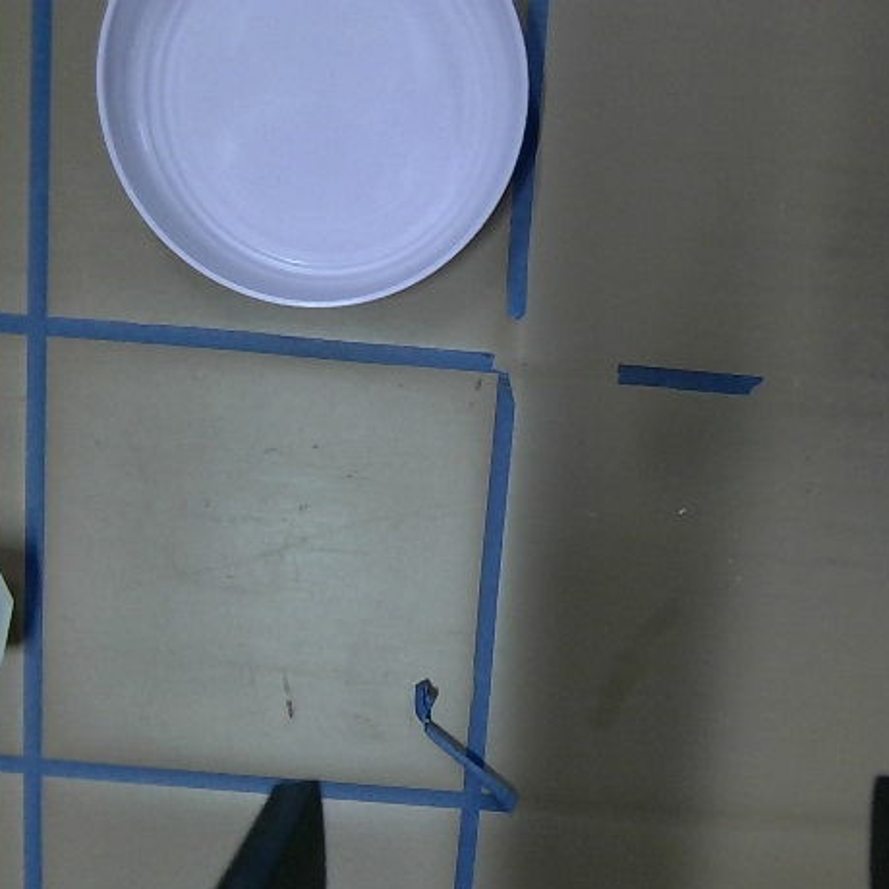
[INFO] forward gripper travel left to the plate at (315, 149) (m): 0.30
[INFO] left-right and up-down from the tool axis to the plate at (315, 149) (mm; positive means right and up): [-118, 182]
